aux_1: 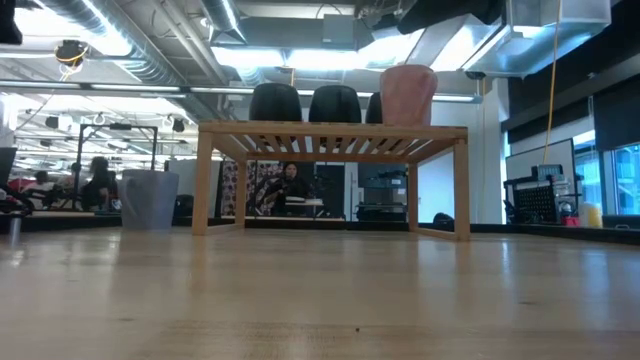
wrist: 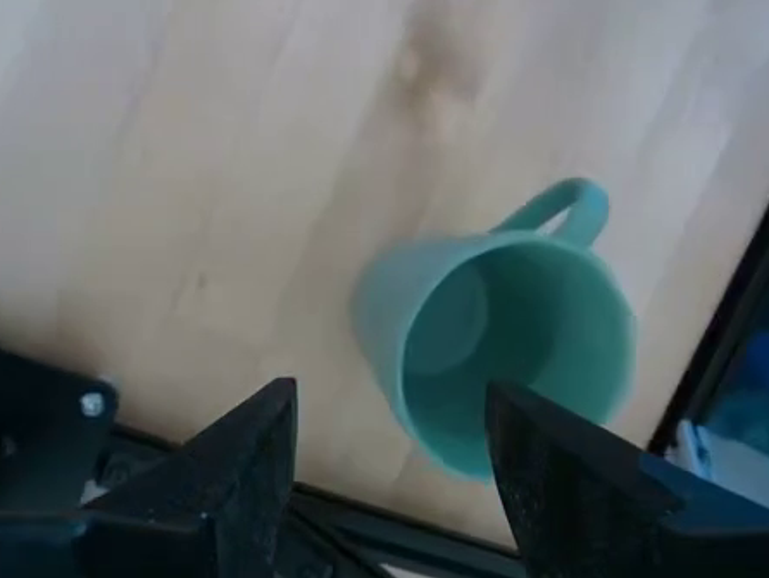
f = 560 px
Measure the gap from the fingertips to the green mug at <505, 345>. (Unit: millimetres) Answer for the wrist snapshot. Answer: Looks like 167 mm.
